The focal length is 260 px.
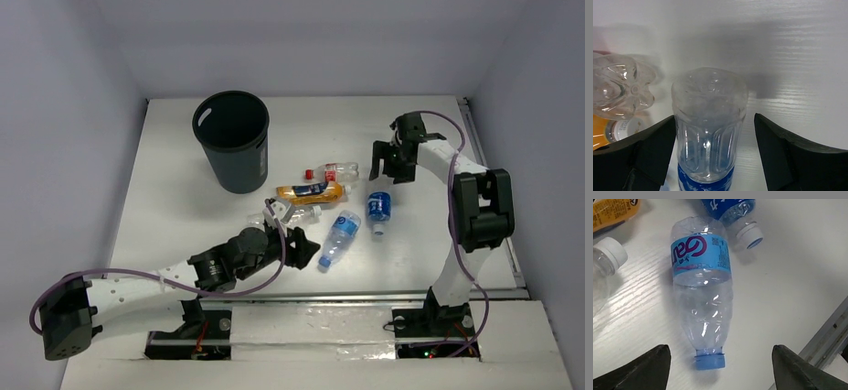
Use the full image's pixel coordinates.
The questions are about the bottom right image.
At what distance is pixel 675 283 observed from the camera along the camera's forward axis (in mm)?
281

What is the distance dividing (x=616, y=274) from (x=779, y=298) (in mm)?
210

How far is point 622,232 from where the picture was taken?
12.50 inches

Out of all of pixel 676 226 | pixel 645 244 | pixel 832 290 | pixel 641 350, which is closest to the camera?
pixel 641 350

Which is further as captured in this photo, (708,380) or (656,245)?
(656,245)

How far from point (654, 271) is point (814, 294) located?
0.237 m

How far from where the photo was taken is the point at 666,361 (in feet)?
0.457

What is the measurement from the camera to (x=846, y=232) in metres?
0.491

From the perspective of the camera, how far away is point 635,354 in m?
0.265

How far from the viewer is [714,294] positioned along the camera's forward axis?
0.901 feet

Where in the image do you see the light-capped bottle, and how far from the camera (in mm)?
(702,290), 272 mm

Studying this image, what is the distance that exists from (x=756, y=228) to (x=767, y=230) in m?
0.061

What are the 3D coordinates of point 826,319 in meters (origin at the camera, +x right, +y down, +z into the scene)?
(0.160, 0.037, 0.385)

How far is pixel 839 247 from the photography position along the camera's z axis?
0.465 meters

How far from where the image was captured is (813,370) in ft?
0.321

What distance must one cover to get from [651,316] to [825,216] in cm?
37.0

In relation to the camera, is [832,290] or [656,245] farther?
[832,290]

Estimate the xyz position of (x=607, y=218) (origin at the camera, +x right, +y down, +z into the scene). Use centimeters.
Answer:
(-11.3, -7.5, 27.4)
